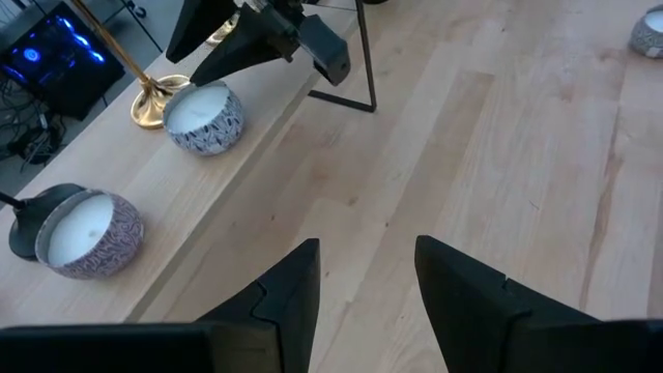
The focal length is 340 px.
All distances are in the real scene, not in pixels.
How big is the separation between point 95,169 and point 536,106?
48.2cm

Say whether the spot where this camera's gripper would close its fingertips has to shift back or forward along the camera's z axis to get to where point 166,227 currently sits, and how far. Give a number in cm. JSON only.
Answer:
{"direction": "forward", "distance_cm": 13.1}

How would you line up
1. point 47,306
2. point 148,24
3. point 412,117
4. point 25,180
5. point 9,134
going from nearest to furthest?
point 47,306
point 412,117
point 25,180
point 9,134
point 148,24

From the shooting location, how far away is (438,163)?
399 millimetres

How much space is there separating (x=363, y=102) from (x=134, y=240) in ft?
1.12

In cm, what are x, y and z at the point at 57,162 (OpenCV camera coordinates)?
(-25.5, -2.6, 30.6)

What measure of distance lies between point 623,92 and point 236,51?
1.456ft

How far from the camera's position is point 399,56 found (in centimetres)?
51.0

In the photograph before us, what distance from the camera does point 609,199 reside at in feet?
1.10

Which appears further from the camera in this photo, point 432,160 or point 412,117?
point 412,117

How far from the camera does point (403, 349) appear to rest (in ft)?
0.99

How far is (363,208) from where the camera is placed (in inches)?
15.17

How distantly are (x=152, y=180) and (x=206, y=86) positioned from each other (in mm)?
87

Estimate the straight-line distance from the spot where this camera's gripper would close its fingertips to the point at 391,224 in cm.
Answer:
26.4

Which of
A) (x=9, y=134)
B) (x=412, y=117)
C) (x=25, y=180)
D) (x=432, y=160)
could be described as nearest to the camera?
(x=432, y=160)

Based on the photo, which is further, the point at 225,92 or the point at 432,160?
the point at 432,160

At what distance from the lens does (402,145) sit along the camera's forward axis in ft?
1.39

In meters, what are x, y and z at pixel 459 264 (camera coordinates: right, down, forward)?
(0.031, 0.018, 0.082)

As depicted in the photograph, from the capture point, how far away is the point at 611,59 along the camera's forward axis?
0.42 meters

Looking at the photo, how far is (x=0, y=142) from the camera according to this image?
6.815 feet

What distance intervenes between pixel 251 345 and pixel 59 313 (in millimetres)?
255

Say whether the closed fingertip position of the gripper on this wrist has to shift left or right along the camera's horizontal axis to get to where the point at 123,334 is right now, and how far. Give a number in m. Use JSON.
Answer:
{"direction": "left", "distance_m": 0.033}

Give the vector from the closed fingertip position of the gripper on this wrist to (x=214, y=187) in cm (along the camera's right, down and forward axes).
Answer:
(-9.9, -2.1, 14.2)

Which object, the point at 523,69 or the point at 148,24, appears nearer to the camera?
the point at 523,69

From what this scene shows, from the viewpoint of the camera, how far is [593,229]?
0.32m

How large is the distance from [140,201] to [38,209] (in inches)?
3.28

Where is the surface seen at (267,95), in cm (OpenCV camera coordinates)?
(-5.9, -8.4, 29.9)
